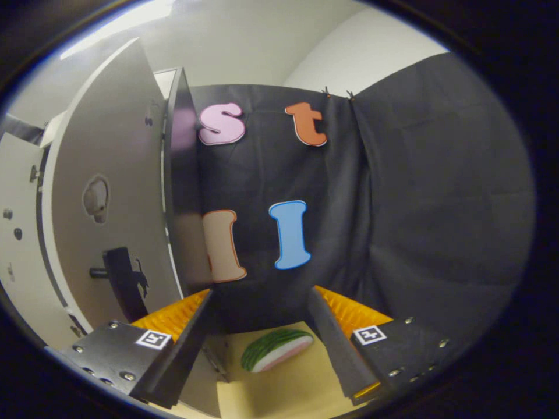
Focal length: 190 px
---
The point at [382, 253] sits 76 cm from the camera.
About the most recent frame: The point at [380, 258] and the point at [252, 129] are 88 cm apart.
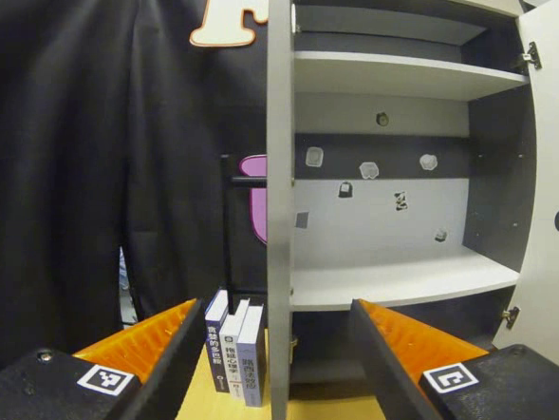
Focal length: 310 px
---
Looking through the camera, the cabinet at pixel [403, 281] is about 55 cm away.
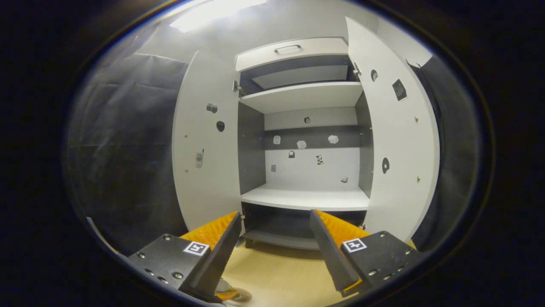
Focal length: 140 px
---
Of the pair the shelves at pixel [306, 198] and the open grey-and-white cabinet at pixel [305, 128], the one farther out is the open grey-and-white cabinet.
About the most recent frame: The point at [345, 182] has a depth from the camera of 62 cm.
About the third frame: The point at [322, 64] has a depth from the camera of 45 cm.
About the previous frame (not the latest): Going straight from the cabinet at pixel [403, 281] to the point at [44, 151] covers 74 cm.
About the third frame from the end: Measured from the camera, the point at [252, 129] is 73 cm away.
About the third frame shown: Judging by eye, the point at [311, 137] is 68 cm from the camera.
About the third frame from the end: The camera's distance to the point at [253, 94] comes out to 74 cm.
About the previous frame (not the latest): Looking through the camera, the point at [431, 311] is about 66 cm away.
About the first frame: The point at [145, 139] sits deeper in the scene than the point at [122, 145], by 7 cm.
